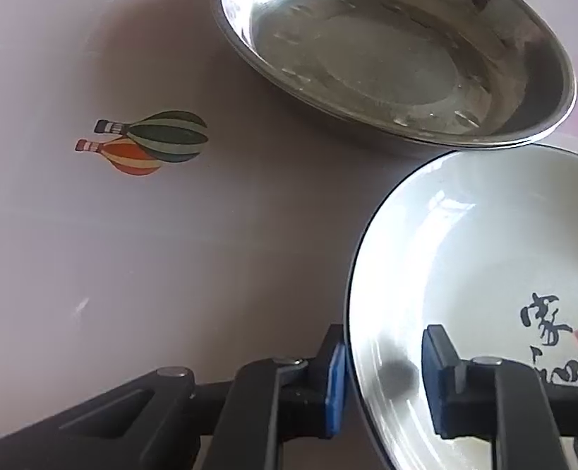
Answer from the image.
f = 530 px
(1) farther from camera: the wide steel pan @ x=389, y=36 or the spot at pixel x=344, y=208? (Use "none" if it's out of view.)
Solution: the wide steel pan @ x=389, y=36
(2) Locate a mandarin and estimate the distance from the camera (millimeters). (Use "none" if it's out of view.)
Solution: none
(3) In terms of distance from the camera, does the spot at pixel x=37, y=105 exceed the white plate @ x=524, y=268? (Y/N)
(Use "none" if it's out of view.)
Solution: Y
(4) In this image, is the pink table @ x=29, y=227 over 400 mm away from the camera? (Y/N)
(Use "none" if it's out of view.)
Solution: N
